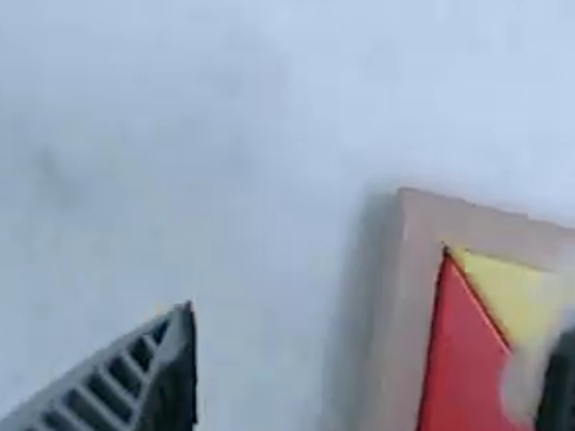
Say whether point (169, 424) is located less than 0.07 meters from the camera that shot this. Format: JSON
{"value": false}

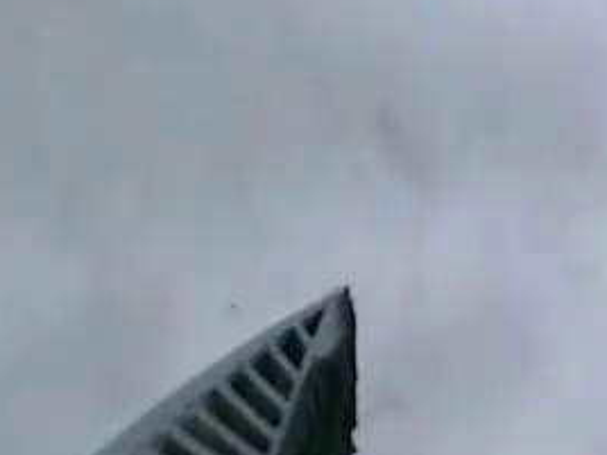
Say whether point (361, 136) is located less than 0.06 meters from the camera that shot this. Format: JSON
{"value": false}

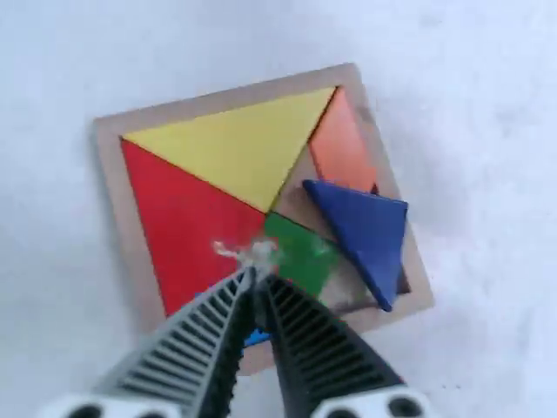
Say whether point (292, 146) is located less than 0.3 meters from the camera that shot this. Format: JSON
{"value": true}

